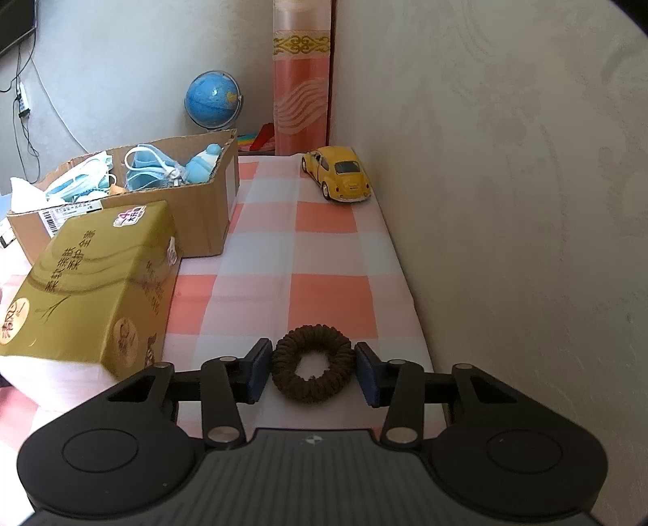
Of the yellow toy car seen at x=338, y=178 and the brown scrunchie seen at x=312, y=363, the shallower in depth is the brown scrunchie.
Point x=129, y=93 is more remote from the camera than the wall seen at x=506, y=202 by 810 millimetres.
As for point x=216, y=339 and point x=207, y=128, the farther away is point x=207, y=128.
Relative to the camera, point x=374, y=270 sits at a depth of 225 millimetres.
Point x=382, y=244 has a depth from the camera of 250 millimetres.
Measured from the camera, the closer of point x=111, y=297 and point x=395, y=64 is point x=111, y=297.
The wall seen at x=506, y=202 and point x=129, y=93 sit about 1386 millimetres from each other.
